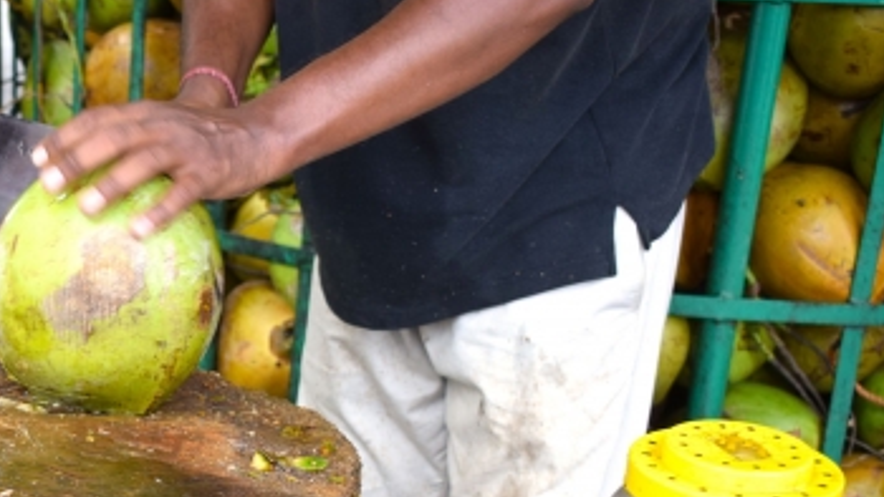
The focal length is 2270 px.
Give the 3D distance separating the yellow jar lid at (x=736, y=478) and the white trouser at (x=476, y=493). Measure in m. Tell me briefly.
Somewhere around 0.76 metres.

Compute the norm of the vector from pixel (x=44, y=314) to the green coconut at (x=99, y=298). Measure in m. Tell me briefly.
It comes to 0.04 metres.

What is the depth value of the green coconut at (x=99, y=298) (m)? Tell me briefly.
It's 1.59 metres away.

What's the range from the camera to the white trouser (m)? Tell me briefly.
About 1.95 metres.

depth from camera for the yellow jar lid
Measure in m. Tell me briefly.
Approximately 1.20 metres.

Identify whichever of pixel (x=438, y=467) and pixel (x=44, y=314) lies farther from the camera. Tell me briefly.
Pixel (x=438, y=467) is further away.

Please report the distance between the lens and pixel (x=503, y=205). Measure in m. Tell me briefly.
The camera is 1.81 metres from pixel (x=503, y=205).

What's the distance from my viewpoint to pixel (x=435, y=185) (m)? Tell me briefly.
The depth is 1.81 metres.

